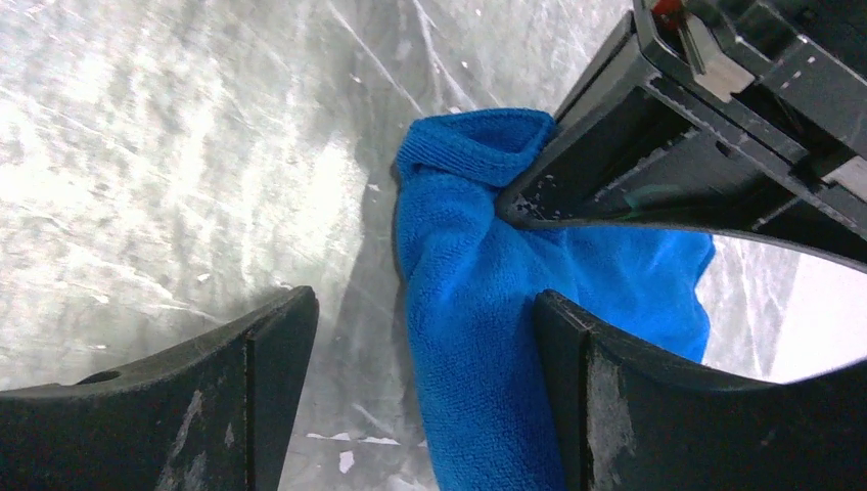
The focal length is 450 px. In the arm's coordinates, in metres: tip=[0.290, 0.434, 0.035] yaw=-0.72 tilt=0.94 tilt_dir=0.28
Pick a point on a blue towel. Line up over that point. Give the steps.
Blue towel: at (480, 265)
Going straight down, the gripper lands at: (424, 299)
Offset right in the picture ≈ 0.018 m
Offset up in the picture ≈ 0.010 m
Picture right, in the arm's axes = (cos(yaw), sin(yaw)) = (cos(-0.72), sin(-0.72)) = (0.752, -0.659)
Picture up, in the arm's axes = (-sin(yaw), cos(yaw)) = (0.659, 0.752)
Move = offset right × picture right + offset up × picture up = 0.018 × (0.752, -0.659) + 0.010 × (0.659, 0.752) = (0.020, -0.004) m
Goal = tip + move = (0.290, 0.434) + (0.020, -0.004) = (0.310, 0.430) m
Distance to move = √(0.020² + (-0.004)²) = 0.02040 m
Lined up before moving (within 0.02 m)? 0.02040 ≥ 0.02, so no
